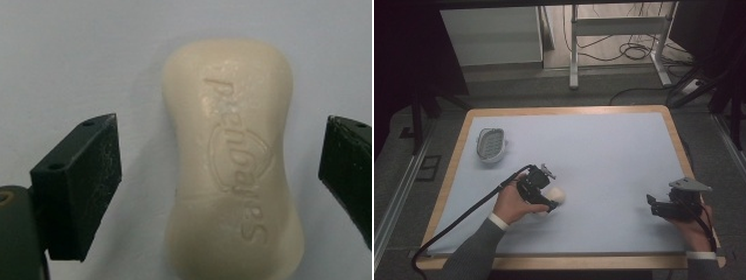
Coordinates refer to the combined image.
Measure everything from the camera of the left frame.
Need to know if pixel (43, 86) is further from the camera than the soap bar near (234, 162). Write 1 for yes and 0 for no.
1

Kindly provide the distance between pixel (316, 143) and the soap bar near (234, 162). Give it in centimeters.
My estimate is 5.5 cm.

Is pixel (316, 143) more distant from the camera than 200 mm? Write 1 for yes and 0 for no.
0

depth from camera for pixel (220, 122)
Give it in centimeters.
10.4 cm or so.

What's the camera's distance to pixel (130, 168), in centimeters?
Pixel (130, 168) sits about 13.4 cm away.

